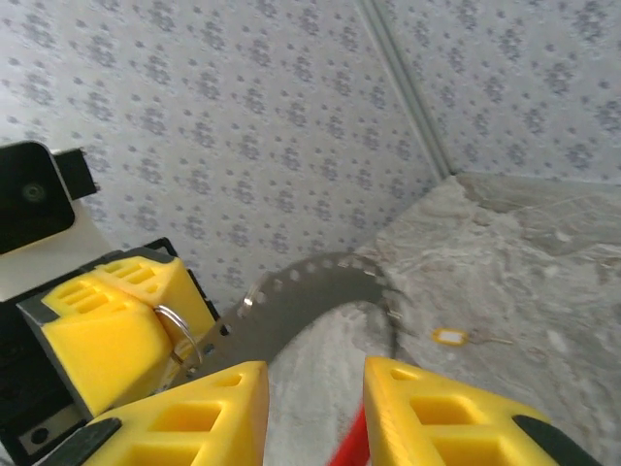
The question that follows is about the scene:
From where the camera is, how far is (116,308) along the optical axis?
121 millimetres

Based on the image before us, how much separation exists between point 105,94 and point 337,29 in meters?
0.444

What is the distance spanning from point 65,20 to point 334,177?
530mm

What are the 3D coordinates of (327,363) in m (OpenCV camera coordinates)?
(0.023, 0.195, 0.566)

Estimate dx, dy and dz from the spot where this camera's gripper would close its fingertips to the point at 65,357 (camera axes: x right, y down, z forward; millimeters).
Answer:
(-78, 4, 24)

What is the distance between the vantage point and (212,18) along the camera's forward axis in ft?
2.167

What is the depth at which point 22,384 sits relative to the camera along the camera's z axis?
152 millimetres

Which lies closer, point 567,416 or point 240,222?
point 567,416

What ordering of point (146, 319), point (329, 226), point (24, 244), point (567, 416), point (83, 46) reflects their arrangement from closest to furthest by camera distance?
point (146, 319), point (24, 244), point (567, 416), point (83, 46), point (329, 226)

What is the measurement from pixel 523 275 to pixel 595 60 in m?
0.292

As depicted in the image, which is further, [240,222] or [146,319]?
[240,222]

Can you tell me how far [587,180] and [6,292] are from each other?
0.728 metres

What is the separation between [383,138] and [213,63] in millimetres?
379

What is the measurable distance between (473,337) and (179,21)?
0.673 meters

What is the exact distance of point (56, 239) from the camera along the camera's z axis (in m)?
0.176

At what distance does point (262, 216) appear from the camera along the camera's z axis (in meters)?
0.767

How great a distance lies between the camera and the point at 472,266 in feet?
1.858

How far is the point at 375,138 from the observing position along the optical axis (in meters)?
0.821

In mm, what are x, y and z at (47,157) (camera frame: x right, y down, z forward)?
(-117, -33, 166)

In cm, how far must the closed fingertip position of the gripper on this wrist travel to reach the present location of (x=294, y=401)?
48.9

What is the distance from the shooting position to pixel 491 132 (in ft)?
2.335

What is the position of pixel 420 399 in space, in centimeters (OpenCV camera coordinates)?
(2.0, 3.1, 7.1)

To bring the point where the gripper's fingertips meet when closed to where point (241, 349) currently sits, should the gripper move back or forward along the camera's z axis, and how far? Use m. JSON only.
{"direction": "forward", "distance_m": 0.038}

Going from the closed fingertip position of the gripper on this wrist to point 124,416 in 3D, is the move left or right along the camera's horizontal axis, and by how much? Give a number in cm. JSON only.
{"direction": "left", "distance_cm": 3.4}

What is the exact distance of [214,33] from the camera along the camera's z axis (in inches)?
26.24

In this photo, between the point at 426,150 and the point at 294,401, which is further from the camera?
the point at 426,150

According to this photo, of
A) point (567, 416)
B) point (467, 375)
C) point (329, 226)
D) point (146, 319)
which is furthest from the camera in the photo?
point (329, 226)
